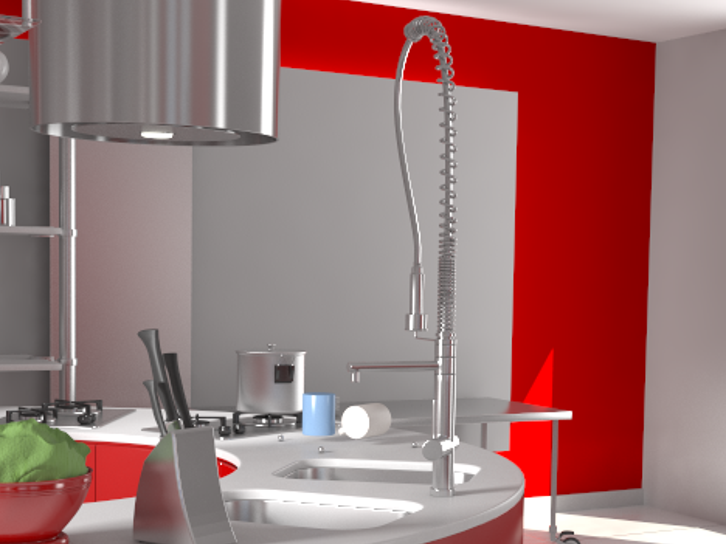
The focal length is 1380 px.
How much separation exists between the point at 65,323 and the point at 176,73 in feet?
7.58

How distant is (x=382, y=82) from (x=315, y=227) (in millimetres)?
761

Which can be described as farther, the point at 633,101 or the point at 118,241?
the point at 633,101

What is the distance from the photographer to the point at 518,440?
7.29 m

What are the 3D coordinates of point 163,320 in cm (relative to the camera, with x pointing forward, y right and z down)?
(603, -85, 21)

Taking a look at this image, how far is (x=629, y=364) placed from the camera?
7.61m

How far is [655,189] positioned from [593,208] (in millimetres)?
417

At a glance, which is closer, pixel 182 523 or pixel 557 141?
pixel 182 523

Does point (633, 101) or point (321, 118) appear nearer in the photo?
point (321, 118)

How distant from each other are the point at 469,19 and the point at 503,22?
0.20 m

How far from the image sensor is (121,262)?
5946 mm

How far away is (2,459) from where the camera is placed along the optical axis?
2.01 metres

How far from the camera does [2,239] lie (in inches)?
228

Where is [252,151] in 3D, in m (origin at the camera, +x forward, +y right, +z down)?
(6.28, -0.49, -0.53)

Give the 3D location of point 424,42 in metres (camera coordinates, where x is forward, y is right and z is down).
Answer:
(7.00, 0.31, -1.14)

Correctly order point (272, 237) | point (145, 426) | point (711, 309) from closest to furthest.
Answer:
point (145, 426), point (272, 237), point (711, 309)

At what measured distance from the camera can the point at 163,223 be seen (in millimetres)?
6028

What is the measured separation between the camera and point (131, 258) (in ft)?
19.6

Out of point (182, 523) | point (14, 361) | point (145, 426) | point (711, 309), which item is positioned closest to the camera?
point (182, 523)

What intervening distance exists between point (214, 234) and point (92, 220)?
0.56 metres

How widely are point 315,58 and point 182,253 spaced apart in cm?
129

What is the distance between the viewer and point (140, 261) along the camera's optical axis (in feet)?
19.6

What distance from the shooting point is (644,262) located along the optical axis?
25.1ft
